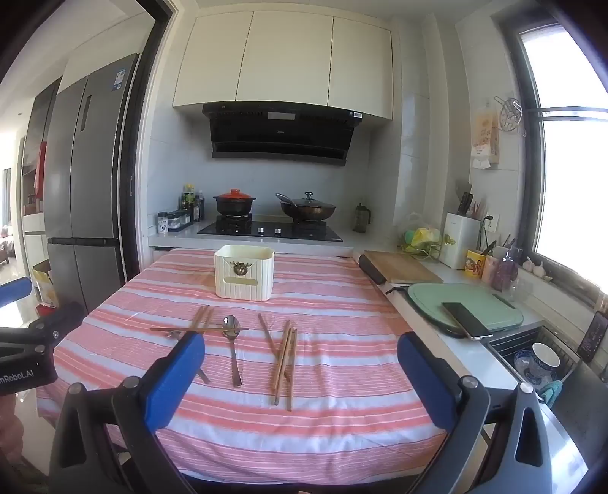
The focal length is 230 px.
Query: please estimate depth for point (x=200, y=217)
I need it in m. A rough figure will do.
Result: 1.5
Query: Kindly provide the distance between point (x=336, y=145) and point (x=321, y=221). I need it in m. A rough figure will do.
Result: 0.5
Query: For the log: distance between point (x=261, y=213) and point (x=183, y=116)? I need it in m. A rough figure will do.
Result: 0.9
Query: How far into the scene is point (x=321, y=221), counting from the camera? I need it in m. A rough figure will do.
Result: 1.3
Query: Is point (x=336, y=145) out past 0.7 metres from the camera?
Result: Yes.
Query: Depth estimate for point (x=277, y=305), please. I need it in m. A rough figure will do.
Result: 0.6
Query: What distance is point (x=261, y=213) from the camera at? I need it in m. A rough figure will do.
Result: 1.6
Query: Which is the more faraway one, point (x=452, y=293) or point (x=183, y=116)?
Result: point (x=183, y=116)
